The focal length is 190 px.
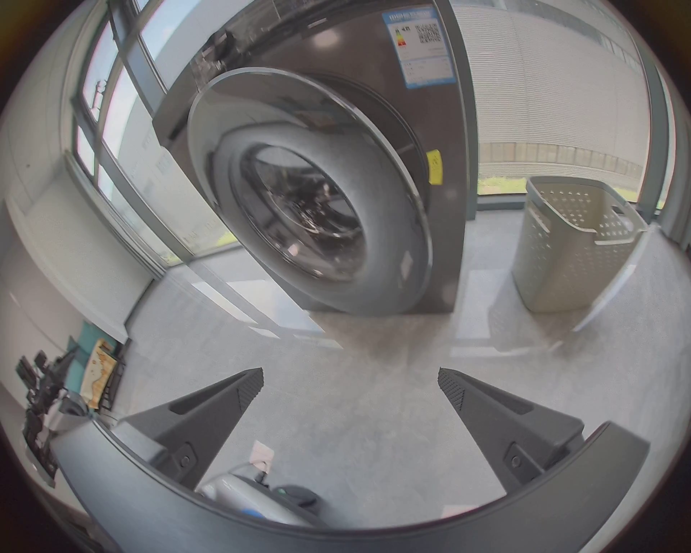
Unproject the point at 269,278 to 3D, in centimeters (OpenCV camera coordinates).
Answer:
(-45.7, 1.3, 107.3)

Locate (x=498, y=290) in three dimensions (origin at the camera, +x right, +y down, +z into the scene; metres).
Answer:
(0.533, 0.048, 0.544)

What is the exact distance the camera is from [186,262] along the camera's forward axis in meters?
1.98

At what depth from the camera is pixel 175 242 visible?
178.7 cm

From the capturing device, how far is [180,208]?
4.529 feet

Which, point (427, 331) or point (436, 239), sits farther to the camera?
point (427, 331)

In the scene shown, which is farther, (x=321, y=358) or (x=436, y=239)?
(x=321, y=358)

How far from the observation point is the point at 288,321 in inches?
31.61

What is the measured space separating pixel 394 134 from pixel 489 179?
0.82 metres

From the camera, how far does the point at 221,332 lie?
3.036 ft

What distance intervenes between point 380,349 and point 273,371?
0.43 metres

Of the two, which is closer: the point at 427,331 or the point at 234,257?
the point at 427,331

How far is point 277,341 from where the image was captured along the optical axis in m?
0.75

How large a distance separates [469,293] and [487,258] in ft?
0.63

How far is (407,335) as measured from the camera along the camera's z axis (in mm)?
582

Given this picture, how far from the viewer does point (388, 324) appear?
630mm

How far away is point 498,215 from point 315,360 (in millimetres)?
1069
